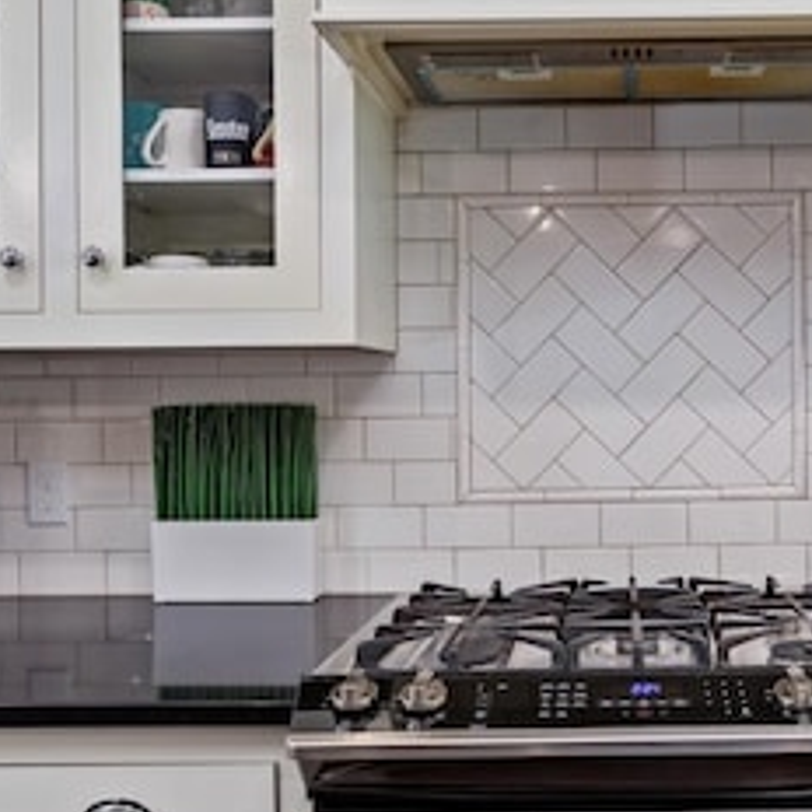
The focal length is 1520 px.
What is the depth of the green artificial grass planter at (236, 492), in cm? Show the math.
Edge pixels: (235, 403), (235, 604)
Physical size: about 29.9 cm
Apparent size = 604 - 403 = 201 px
Depth = focal length * physical size / apparent size = 1520 * 29.9 / 201 = 226.1 cm
